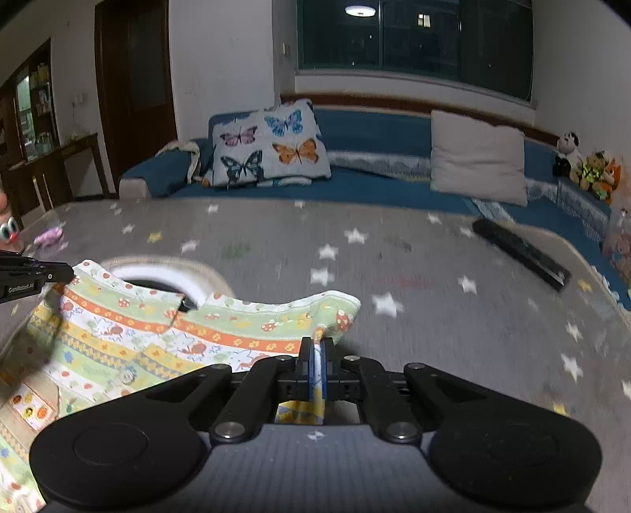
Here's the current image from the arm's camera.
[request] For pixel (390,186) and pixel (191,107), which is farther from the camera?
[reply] pixel (191,107)
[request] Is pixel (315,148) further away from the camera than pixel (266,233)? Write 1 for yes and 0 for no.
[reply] 1
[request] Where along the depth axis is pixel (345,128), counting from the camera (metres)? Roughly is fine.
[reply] around 1.5 metres
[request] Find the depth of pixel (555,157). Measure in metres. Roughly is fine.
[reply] around 1.3 metres
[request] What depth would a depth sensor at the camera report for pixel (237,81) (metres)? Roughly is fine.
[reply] around 1.6 metres
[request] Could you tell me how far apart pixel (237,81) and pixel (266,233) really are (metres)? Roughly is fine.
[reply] around 1.8 metres
